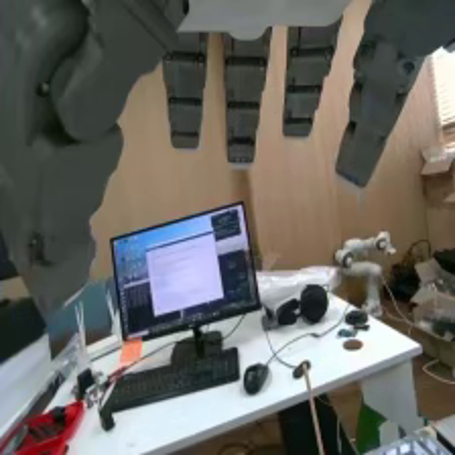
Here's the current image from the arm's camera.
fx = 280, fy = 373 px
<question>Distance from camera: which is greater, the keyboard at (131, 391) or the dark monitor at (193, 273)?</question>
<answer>The dark monitor is more distant.</answer>
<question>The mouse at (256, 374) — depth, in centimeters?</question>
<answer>It's 78.6 centimeters away.</answer>
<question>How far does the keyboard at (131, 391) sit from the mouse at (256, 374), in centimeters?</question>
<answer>Just about 42.1 centimeters.</answer>
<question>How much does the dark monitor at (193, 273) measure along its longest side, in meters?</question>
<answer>I'd put the dark monitor at (193, 273) at 0.522 meters.</answer>
